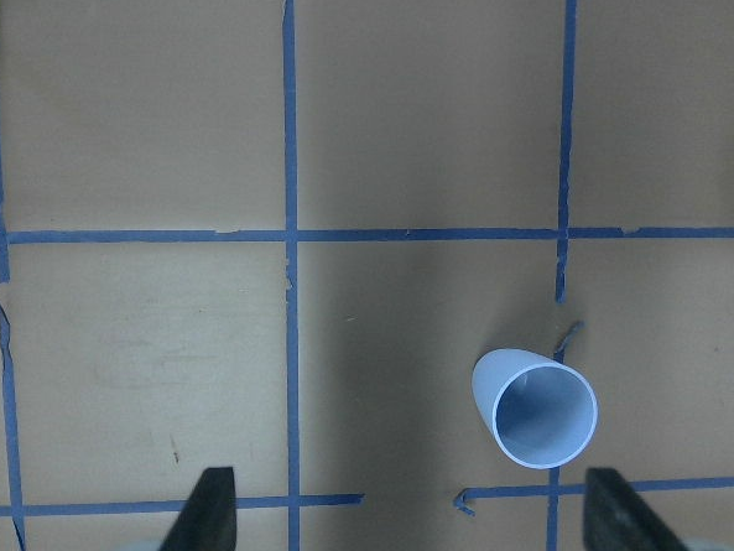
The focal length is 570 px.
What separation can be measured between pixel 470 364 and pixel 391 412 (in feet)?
0.276

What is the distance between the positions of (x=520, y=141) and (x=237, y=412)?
1.137 ft

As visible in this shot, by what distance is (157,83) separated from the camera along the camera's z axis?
1.556ft

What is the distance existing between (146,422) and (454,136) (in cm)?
36.8

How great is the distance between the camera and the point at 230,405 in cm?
50.7

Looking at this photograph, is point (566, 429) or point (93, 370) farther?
point (93, 370)

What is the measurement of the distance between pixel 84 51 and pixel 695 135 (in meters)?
0.533

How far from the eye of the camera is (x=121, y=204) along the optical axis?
48.2cm

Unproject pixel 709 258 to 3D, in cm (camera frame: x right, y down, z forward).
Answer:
(31.6, -1.6, 52.9)

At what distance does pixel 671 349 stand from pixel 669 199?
0.139 m

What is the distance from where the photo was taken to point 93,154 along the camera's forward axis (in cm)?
47.6

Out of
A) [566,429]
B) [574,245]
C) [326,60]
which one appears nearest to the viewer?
[566,429]

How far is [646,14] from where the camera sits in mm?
502

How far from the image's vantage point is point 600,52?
0.502 meters

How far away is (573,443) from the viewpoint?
43.3cm

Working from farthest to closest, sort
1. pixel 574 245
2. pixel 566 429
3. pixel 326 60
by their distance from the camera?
pixel 574 245 → pixel 326 60 → pixel 566 429

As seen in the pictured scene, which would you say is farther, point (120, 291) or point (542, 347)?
point (542, 347)

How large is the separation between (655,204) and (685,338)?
0.422 ft

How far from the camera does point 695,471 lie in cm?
54.9

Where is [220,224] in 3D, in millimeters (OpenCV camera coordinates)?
(-125, -44, 491)

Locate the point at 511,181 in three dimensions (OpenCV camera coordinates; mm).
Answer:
(128, -83, 507)

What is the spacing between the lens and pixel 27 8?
0.460 metres
